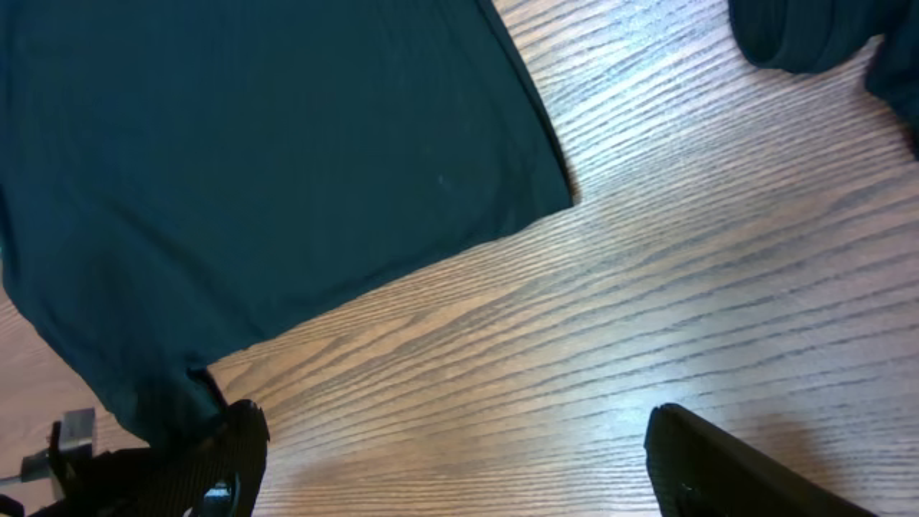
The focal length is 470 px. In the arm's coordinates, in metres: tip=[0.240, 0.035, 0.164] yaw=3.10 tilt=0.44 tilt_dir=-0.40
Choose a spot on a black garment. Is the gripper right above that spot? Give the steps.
Black garment: at (266, 150)
Where the gripper would land: (591, 241)
Offset right in the image ≈ -0.228 m
Offset up in the image ≈ 0.041 m
Image right, in the arm's axes = (cos(yaw), sin(yaw)) = (cos(3.10), sin(3.10)) = (-0.999, 0.042)
Image up, in the arm's axes = (-sin(yaw), cos(yaw)) = (-0.042, -0.999)
Move = offset right · image right + offset up · image up = -0.228 · (-0.999, 0.042) + 0.041 · (-0.042, -0.999) = (0.226, -0.051) m
New position = tip + move = (0.240, 0.035) + (0.226, -0.051) = (0.466, -0.016) m
Length of the move = √(0.226² + (-0.051)²) = 0.232 m
Lined up (within 0.02 m)? 0.232 ≥ 0.02, so no
